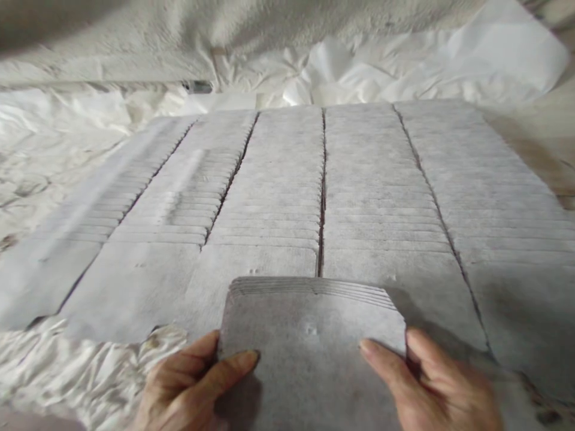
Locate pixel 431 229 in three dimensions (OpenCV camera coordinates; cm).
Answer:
(19.3, 2.5, 24.4)

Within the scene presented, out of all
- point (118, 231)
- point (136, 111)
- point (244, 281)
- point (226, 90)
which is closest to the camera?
point (244, 281)

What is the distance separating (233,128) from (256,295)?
48.0 cm

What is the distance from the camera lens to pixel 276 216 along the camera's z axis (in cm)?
29.2

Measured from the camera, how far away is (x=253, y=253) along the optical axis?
263 mm

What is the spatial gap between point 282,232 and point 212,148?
0.303 meters

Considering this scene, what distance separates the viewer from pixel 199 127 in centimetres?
49.0

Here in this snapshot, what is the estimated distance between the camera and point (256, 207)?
30.7cm

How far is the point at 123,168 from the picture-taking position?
427 millimetres

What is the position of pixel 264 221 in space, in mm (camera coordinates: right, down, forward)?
(-34, 12, 290)

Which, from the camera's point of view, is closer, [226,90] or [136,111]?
[226,90]

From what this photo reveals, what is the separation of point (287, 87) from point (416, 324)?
712 mm

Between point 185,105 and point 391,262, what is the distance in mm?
750

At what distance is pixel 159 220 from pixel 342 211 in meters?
0.286

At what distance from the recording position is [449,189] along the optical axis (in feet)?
0.913

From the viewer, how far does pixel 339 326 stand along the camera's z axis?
7.01 inches

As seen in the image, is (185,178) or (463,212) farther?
(185,178)

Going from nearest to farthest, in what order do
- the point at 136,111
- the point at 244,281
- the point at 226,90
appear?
1. the point at 244,281
2. the point at 226,90
3. the point at 136,111

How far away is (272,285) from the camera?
0.193 m

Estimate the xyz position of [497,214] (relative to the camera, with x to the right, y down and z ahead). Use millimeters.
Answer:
(284, -2, 242)

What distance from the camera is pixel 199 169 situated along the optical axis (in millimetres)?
381

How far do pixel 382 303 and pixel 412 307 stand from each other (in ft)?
0.225

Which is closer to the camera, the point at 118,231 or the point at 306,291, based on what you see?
the point at 306,291
